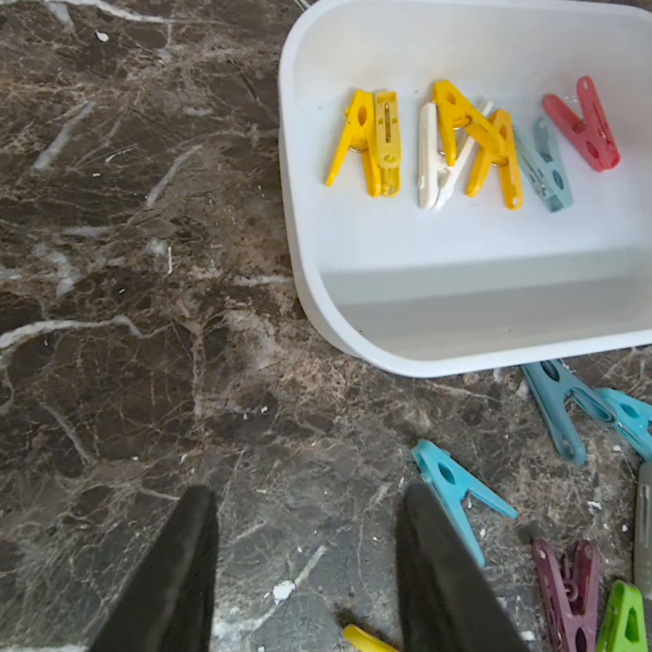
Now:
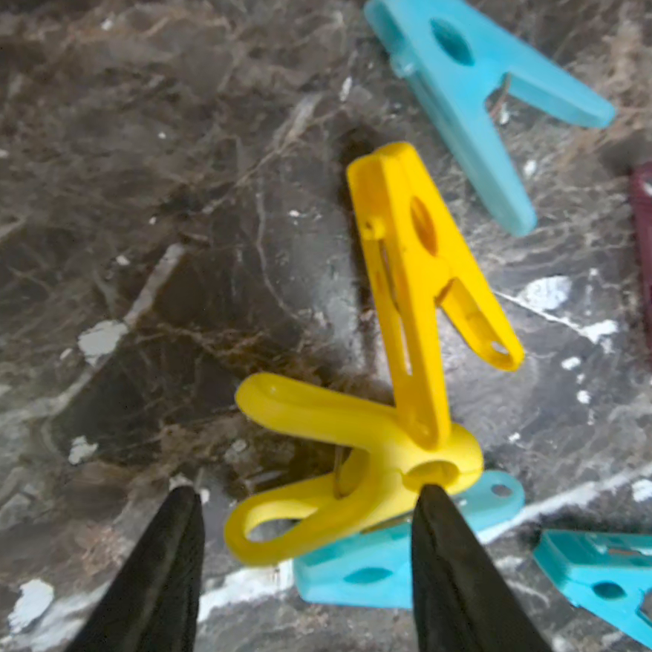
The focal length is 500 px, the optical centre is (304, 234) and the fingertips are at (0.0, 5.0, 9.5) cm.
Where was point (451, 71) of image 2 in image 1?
[446, 486]
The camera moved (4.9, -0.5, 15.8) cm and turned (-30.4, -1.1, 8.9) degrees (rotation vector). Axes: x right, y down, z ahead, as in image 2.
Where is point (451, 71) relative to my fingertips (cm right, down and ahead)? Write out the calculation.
Same point in image 1: (446, 486)
Lens distortion: small, but non-square pixels can throw off triangulation
Depth by eye ≈ 9.3 cm
Right of the camera ≈ 2.7 cm
Down from the camera ≈ -2.8 cm
Offset = (right, down, depth) - fingertips = (2.7, -2.8, 9.3) - (0.0, 5.0, 9.5) = (2.7, -7.8, -0.2) cm
Would closing now pinch that exact spot? no
